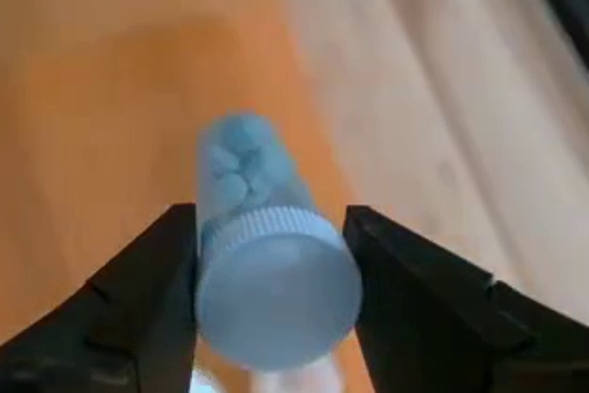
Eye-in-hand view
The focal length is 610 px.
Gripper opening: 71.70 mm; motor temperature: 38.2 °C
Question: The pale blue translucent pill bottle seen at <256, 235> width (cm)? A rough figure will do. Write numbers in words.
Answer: Two centimetres

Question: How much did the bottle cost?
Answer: Can't tell from the photo

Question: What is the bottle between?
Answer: The bottle is between the two black gripper fingers.

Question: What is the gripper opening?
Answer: 71.70 mm

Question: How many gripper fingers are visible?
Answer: Two

